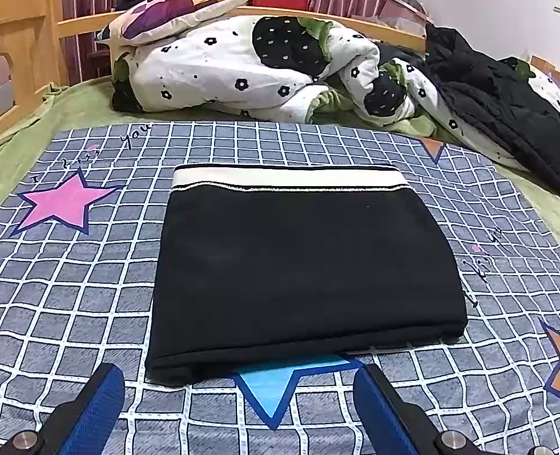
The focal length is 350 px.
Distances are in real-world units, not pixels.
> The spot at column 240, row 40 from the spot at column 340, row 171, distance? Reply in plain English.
Measured in 3D, the distance from the spot at column 240, row 40 to the spot at column 340, row 171 is 42.0 cm.
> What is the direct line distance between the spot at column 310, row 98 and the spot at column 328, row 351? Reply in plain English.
The estimated distance from the spot at column 328, row 351 to the spot at column 310, row 98 is 57.8 cm.
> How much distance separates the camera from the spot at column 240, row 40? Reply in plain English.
In this image, the depth of the spot at column 240, row 40 is roughly 66.6 cm.
